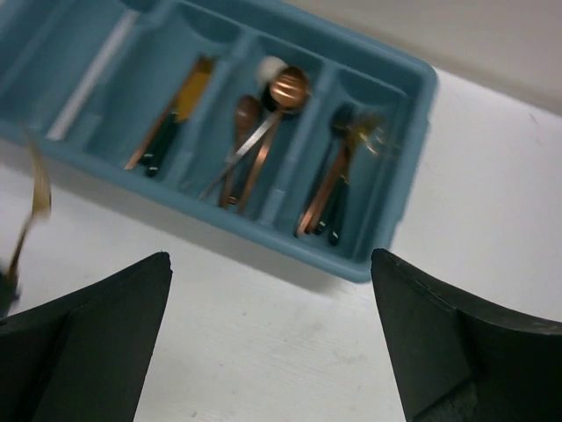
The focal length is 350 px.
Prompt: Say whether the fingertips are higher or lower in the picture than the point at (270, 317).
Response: higher

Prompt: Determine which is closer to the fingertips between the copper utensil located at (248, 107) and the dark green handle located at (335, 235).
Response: the dark green handle

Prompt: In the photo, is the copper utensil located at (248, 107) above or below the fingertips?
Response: above

